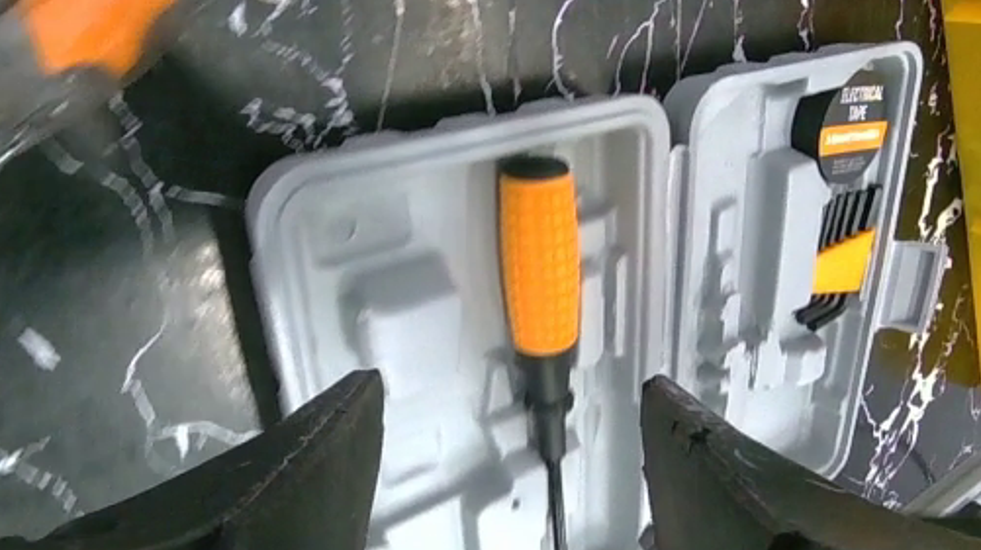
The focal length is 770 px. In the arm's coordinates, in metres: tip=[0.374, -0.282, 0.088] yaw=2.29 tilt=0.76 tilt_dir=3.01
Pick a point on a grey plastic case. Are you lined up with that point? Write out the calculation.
Grey plastic case: at (373, 235)
Where the gripper would land if lowered vertically: (372, 293)
Error right in the picture ≈ 0.005 m
Error up in the picture ≈ 0.012 m
Picture right, in the arm's axes = (cos(yaw), sin(yaw)) = (cos(2.29), sin(2.29)) = (-0.659, 0.752)
Picture up, in the arm's axes = (-sin(yaw), cos(yaw)) = (-0.752, -0.659)
Move = error right * picture right + error up * picture up = 0.005 * (-0.659, 0.752) + 0.012 * (-0.752, -0.659) = (-0.012, -0.004) m
Target = tip + move = (0.374, -0.282) + (-0.012, -0.004) = (0.362, -0.286) m
Distance to move = sqrt((-0.012)^2 + (-0.004)^2) = 0.013 m
Lined up (within 0.02 m)? 0.013 < 0.02, so yes
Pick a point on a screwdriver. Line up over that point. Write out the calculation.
Screwdriver: at (539, 231)
Where the gripper would land if lowered vertically: (372, 293)
Error right in the picture ≈ 0.045 m
Error up in the picture ≈ 0.011 m
Picture right, in the arm's axes = (cos(yaw), sin(yaw)) = (cos(2.29), sin(2.29)) = (-0.659, 0.752)
Picture up, in the arm's axes = (-sin(yaw), cos(yaw)) = (-0.752, -0.659)
Move = error right * picture right + error up * picture up = 0.045 * (-0.659, 0.752) + 0.011 * (-0.752, -0.659) = (-0.038, 0.027) m
Target = tip + move = (0.374, -0.282) + (-0.038, 0.027) = (0.336, -0.255) m
Distance to move = sqrt((-0.038)^2 + 0.027^2) = 0.047 m
Lined up already (within 0.02 m)? 0.047 >= 0.02, so no
